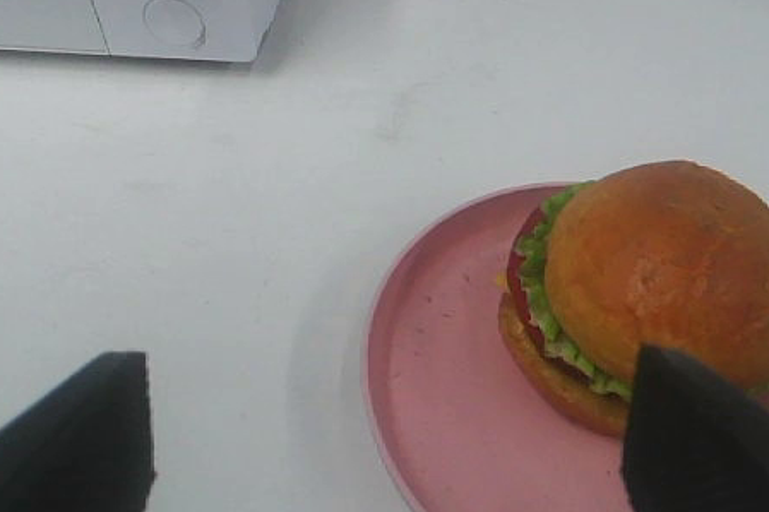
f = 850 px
Prompt: Seen from the wrist camera, if the arm fetches the burger at (661, 285) and brings it back to the gripper's starting point, is the trip out a move to the left?
Response: no

Prompt: Seen from the wrist camera, if the arm fetches the burger at (661, 285) and brings it back to the gripper's starting point, is the trip out a move to the left?
Response: no

